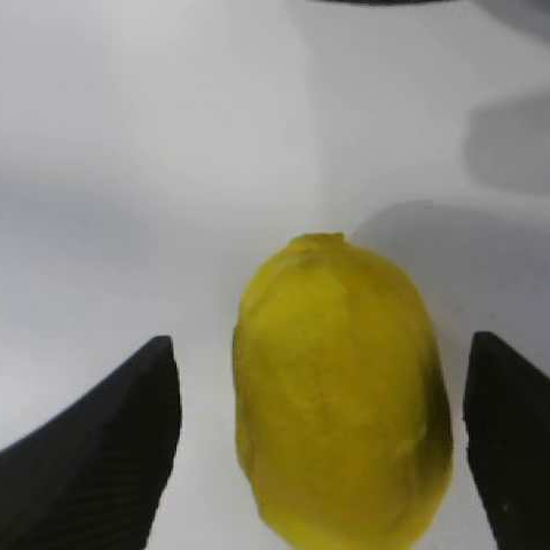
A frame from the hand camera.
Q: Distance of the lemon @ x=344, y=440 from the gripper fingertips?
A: Close to 2.0 cm.
